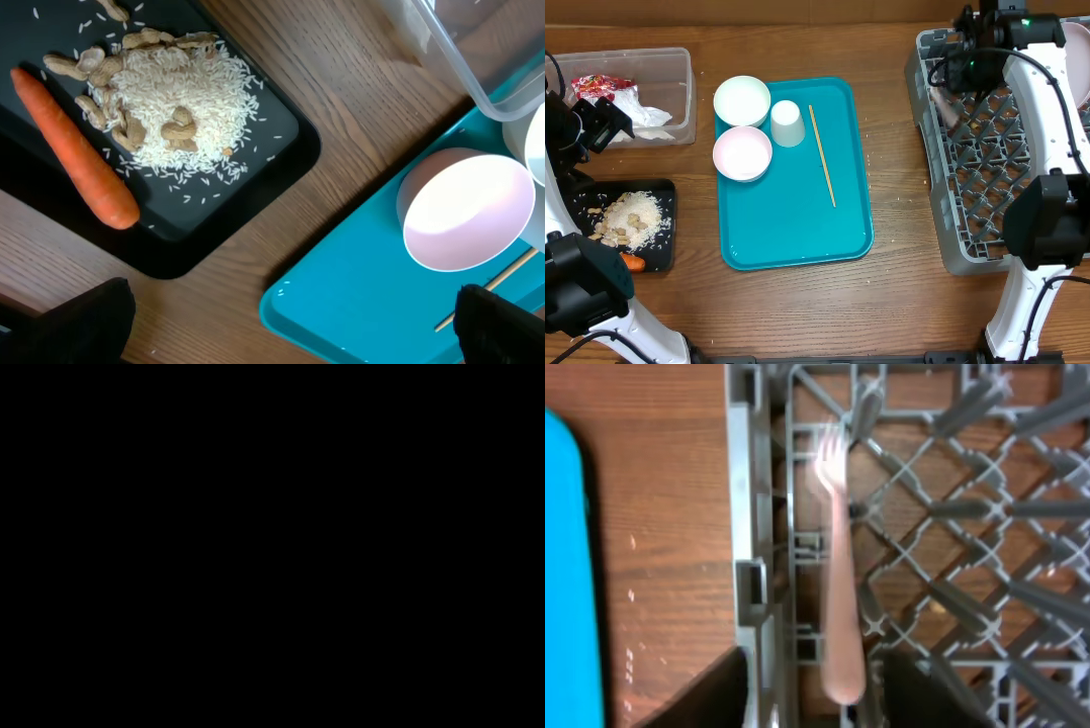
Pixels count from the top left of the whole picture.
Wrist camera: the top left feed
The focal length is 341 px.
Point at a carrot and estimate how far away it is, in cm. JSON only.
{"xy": [73, 146], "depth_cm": 24.5}
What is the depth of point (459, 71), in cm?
17.9
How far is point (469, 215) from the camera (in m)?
0.343
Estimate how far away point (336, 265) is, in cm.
36.3
